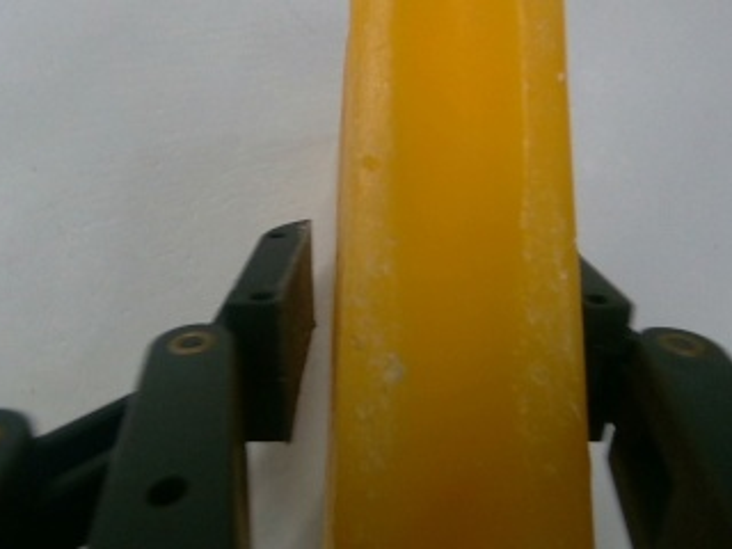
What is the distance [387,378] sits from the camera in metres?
0.070

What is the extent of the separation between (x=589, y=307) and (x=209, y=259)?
0.287 ft

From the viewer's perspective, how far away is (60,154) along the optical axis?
0.126m

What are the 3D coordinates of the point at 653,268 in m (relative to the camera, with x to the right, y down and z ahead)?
(0.079, -0.002, 0.134)

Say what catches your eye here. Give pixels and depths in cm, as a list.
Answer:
- block (463,275): 7.3 cm

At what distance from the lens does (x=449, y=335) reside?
71 millimetres

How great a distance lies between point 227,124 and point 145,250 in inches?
1.53

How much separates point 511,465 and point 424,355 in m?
0.019

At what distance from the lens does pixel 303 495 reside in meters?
0.114

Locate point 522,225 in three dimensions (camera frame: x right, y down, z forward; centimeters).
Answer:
(2.4, -0.7, 7.5)

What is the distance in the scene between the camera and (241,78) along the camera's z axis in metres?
0.134

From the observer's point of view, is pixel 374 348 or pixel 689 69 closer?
pixel 374 348

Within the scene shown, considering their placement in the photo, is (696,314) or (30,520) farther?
(696,314)

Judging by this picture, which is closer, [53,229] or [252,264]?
[252,264]

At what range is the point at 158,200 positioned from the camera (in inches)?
4.94

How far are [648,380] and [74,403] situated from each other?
0.384ft

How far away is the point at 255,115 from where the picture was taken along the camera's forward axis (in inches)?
5.19

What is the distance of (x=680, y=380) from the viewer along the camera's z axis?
0.066 meters
